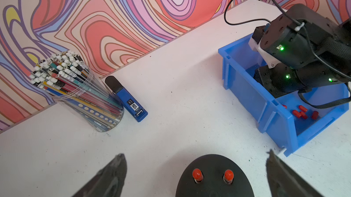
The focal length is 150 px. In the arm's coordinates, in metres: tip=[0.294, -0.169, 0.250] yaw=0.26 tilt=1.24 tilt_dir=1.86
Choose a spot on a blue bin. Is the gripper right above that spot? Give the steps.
Blue bin: at (268, 108)
Going straight down, the gripper lands at: (204, 195)
Offset right in the picture ≈ 0.125 m
Offset up in the picture ≈ 0.123 m
Picture right, in the arm's axes = (cos(yaw), sin(yaw)) = (cos(0.26), sin(0.26)) = (0.966, 0.257)
Picture up, in the arm's axes = (-sin(yaw), cos(yaw)) = (-0.257, 0.966)
Move = offset right × picture right + offset up × picture up = 0.125 × (0.966, 0.257) + 0.123 × (-0.257, 0.966) = (0.089, 0.151) m
New position = tip + move = (0.294, -0.169) + (0.089, 0.151) = (0.383, -0.018) m
Distance to move = √(0.089² + 0.151²) = 0.175 m
Lined up (within 0.02 m)? 0.175 ≥ 0.02, so no
